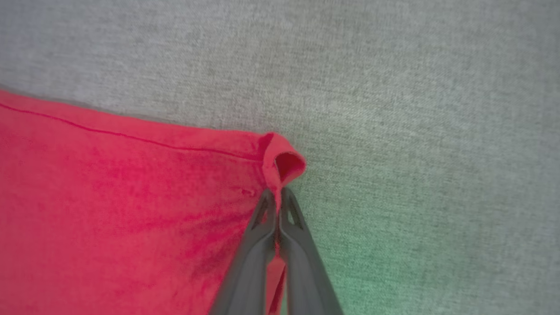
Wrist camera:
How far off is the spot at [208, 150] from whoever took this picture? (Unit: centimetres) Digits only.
10.0

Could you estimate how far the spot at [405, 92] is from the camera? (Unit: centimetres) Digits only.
10.3

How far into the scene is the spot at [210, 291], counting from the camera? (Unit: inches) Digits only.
3.8

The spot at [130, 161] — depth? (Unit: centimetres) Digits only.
10.1

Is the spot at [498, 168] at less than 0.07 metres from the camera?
no

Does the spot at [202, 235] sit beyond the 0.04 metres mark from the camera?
yes

